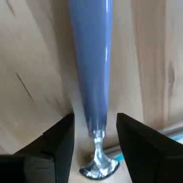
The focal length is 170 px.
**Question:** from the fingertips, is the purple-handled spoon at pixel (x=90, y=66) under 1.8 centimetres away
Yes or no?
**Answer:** no

